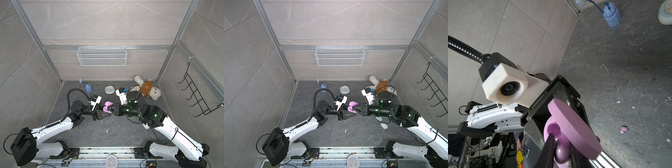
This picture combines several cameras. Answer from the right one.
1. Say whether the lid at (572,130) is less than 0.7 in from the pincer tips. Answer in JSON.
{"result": false}
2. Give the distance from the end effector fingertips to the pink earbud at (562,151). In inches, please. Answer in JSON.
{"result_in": 0.4}
